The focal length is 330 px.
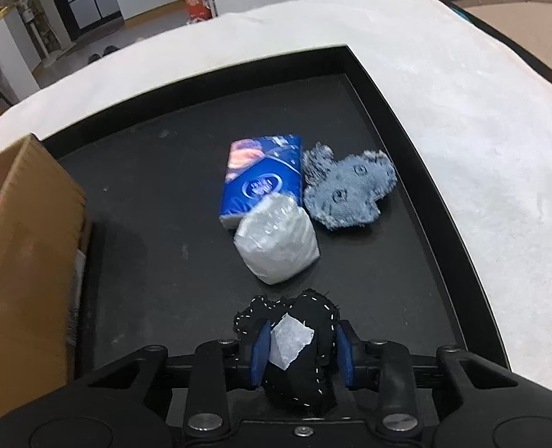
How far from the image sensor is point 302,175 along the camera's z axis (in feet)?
0.710

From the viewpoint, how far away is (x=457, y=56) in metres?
0.319

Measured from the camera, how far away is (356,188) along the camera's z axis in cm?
19.8

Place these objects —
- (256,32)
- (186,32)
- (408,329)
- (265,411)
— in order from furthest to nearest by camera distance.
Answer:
1. (186,32)
2. (256,32)
3. (408,329)
4. (265,411)

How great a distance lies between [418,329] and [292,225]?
0.089 meters

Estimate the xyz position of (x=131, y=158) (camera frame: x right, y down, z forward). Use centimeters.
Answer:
(-13.5, -6.2, 28.5)

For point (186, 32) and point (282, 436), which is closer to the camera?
point (282, 436)

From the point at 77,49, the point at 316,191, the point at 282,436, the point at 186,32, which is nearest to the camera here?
the point at 282,436

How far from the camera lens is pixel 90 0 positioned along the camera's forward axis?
215.3 centimetres

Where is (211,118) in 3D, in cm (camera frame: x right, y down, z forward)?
(-6.0, -9.8, 29.4)

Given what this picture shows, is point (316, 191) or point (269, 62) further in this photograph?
point (269, 62)

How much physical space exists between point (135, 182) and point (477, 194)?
0.882ft

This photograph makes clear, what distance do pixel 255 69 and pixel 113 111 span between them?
0.490ft

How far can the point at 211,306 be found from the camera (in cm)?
19.0

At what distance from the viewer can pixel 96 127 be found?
307mm

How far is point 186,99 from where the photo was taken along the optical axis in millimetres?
305

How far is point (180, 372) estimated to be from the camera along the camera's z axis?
86 millimetres

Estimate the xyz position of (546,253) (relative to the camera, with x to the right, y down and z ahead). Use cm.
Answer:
(17.9, 1.7, 16.7)

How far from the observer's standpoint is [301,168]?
0.714ft

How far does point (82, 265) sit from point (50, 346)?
0.071 meters

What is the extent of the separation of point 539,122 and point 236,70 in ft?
0.977

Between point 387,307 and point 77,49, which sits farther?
point 77,49

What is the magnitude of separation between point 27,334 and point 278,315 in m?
0.138
